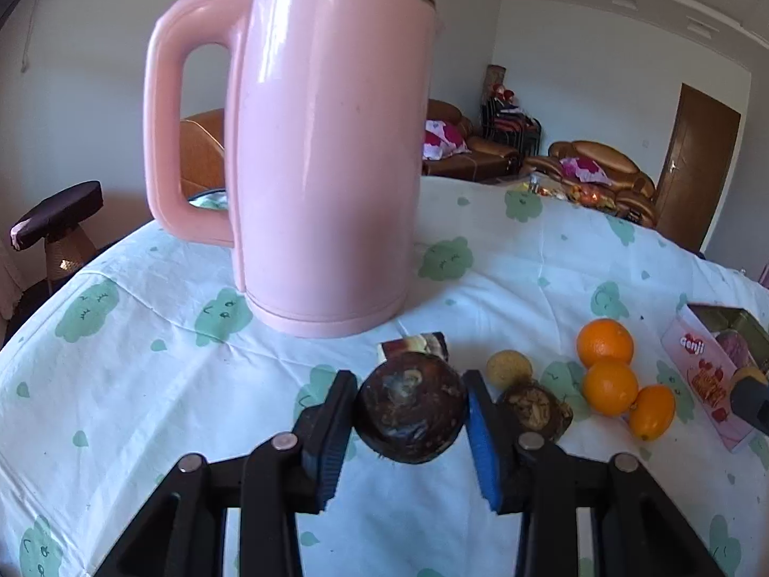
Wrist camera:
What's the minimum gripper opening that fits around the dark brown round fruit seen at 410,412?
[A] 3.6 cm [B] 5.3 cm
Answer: A
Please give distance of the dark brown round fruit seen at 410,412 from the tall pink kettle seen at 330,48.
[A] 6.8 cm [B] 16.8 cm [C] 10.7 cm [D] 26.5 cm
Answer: B
